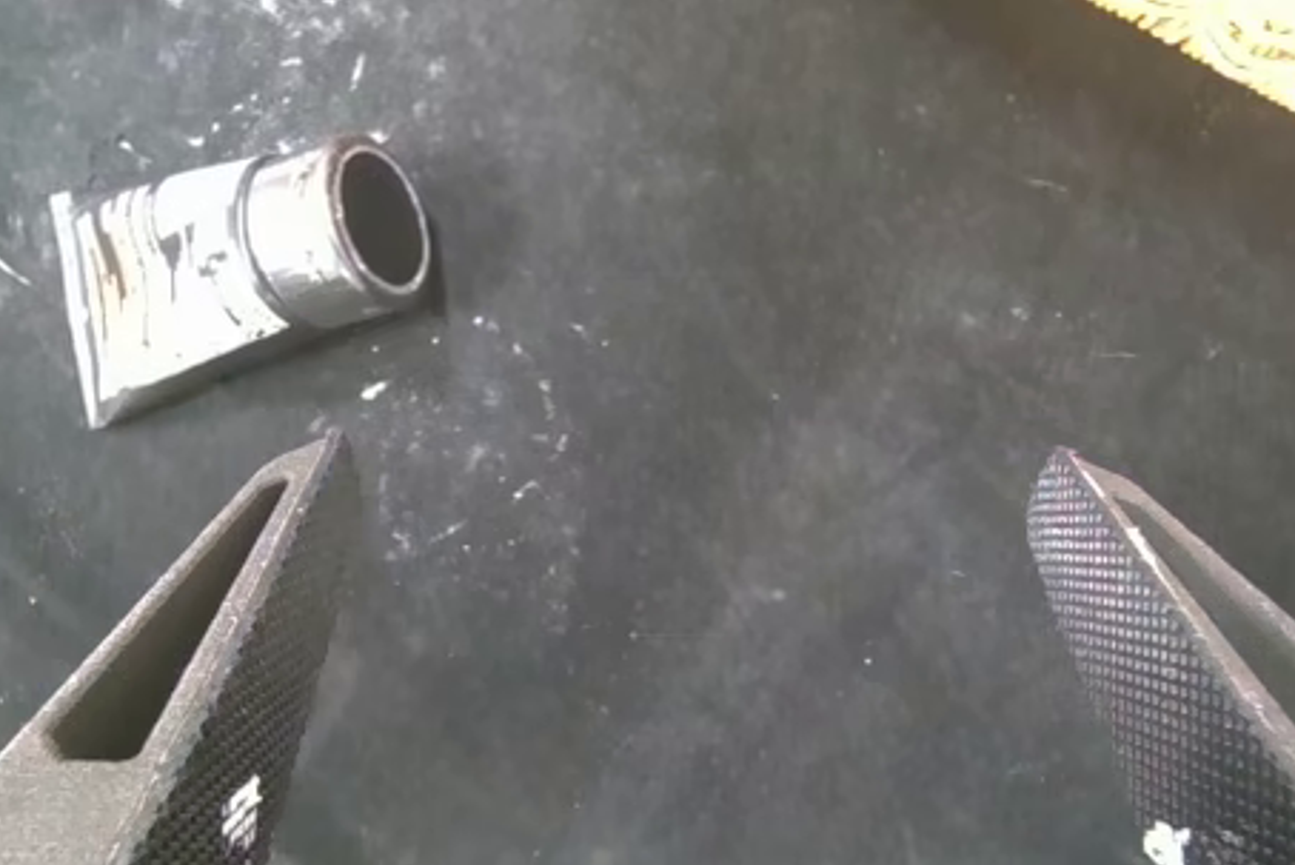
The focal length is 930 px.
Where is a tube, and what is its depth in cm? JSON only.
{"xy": [246, 255], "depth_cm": 24.3}
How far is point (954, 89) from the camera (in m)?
0.244
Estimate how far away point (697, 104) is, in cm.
25.8
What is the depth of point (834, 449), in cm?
25.5
